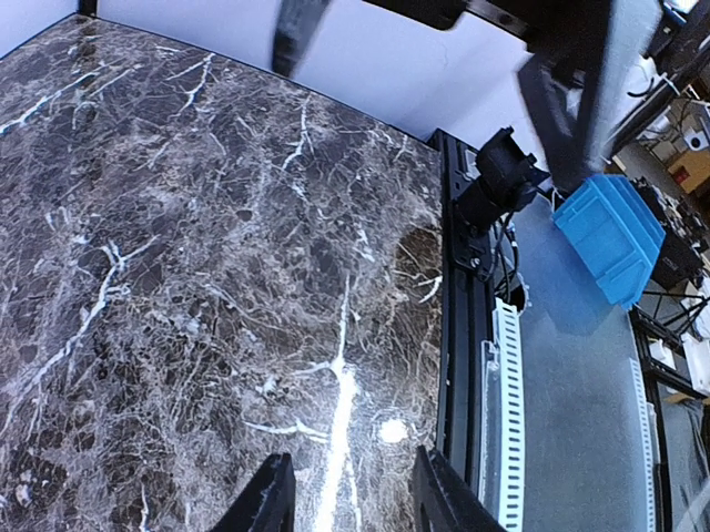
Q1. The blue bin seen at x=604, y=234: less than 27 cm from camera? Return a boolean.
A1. false

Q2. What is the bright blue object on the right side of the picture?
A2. A plastic bin

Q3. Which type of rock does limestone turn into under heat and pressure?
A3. Marble

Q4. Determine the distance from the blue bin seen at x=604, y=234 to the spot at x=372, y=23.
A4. about 53.0 cm

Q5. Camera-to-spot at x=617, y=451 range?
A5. about 42.7 cm

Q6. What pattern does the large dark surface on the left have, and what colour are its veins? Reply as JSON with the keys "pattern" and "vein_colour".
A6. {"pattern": "marble", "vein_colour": "white"}

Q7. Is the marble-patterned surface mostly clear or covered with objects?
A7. Mostly clear

